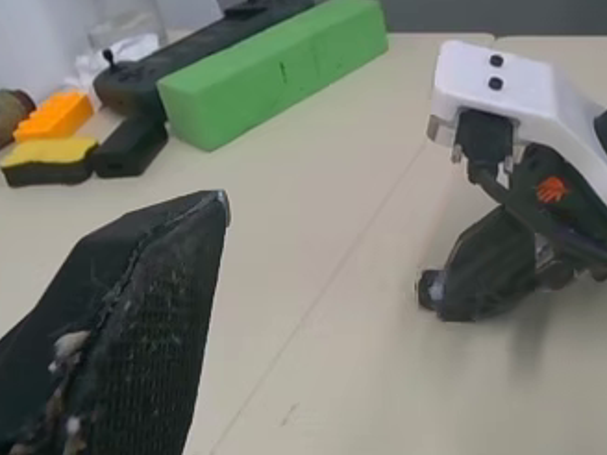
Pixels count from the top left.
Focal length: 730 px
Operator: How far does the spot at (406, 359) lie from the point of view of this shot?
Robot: It's 37.7 centimeters away.
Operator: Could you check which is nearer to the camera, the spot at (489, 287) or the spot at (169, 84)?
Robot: It looks like the spot at (489, 287) is nearer.
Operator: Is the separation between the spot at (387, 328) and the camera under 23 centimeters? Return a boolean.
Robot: False
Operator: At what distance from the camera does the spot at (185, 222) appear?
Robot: Around 9.2 centimeters.
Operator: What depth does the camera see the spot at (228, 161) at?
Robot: Roughly 61.0 centimeters.
